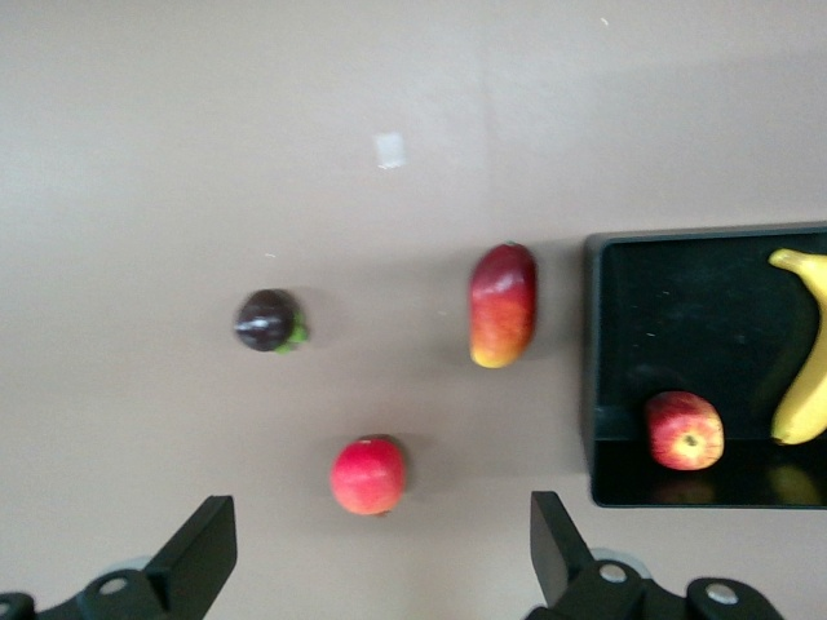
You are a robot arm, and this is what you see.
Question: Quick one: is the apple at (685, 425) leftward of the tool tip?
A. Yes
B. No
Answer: B

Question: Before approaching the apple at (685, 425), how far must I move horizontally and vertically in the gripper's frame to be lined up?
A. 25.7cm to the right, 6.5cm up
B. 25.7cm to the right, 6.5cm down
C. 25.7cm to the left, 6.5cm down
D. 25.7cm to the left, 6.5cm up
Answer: B

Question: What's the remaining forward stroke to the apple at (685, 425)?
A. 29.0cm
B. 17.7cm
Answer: A

